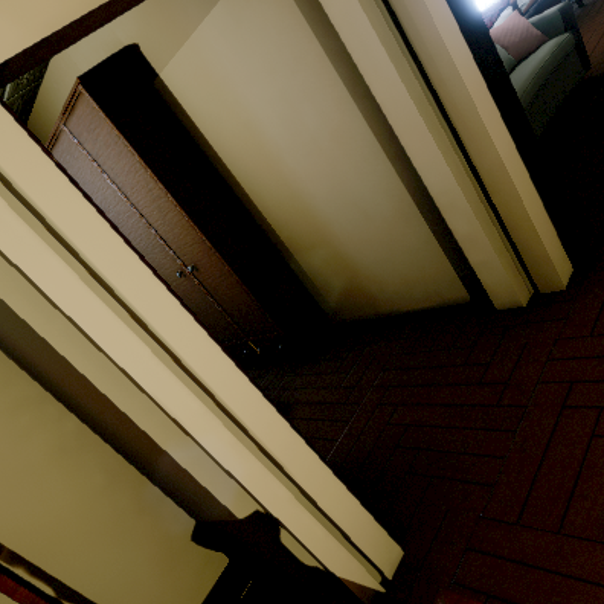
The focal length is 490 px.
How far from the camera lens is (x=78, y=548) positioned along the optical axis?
179 centimetres

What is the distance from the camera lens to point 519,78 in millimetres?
4497

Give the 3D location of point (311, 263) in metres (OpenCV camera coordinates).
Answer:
(0.06, -0.26, 3.69)

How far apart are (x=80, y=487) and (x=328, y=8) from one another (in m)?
2.27

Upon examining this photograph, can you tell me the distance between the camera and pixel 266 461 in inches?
63.6

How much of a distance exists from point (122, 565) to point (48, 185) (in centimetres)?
155

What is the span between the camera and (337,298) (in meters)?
3.80

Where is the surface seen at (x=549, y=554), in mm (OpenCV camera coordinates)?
(826, 853, 1604)

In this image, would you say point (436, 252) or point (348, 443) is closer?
point (348, 443)

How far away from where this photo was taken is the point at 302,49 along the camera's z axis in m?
2.65

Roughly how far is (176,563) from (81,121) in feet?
9.23

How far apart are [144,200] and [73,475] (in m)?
2.21

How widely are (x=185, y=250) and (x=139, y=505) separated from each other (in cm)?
213

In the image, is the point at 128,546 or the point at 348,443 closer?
the point at 128,546

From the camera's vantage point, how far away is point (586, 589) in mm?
1458

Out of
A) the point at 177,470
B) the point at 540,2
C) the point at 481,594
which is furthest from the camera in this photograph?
the point at 540,2

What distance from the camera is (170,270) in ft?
13.2

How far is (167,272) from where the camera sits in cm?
407

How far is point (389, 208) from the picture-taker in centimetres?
300

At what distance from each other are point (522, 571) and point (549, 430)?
0.62m

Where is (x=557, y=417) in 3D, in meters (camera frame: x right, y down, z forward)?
(1.04, 0.49, 2.05)

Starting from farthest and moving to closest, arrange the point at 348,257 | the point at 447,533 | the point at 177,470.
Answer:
the point at 348,257 → the point at 447,533 → the point at 177,470

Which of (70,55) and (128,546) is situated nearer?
(128,546)
